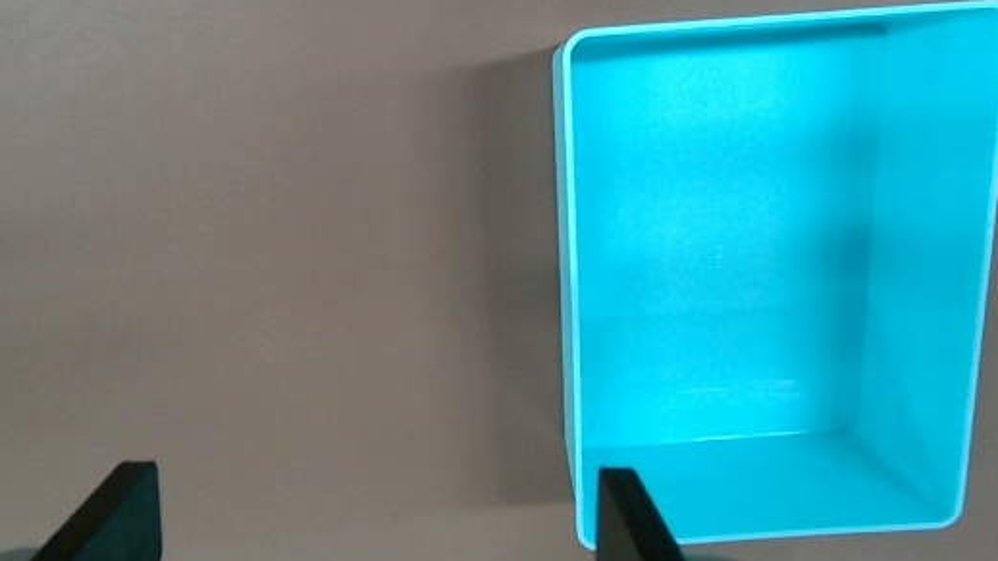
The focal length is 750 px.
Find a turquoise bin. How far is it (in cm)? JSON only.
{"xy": [779, 180], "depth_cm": 51.5}
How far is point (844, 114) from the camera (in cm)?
50.5
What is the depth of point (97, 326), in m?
0.542
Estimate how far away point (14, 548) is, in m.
0.582
